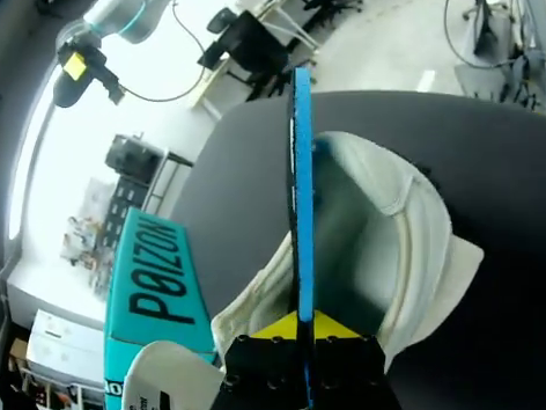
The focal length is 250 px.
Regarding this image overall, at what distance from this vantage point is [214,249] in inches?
16.61

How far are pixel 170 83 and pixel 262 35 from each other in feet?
4.14

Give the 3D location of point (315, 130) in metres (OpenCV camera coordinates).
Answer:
(0.055, -0.103, 0.320)

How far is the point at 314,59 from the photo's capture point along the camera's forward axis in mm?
2306

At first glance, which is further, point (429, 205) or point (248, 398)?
point (429, 205)

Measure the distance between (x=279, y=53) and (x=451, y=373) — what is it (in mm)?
2397

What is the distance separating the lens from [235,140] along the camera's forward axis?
56.7 centimetres

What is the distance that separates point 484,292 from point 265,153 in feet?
1.21

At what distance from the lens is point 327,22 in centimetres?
253.7

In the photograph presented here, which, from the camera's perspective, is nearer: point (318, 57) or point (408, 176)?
point (408, 176)

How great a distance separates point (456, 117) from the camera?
16.1 centimetres

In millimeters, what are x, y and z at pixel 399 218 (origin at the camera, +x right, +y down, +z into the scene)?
(47, 5, 83)

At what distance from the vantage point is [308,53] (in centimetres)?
250.3

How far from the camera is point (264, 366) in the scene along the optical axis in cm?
7.4

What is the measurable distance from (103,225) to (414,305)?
297.3 centimetres

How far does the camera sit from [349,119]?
27.3 cm

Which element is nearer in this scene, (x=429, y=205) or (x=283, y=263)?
(x=429, y=205)

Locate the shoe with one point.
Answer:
[399, 227]
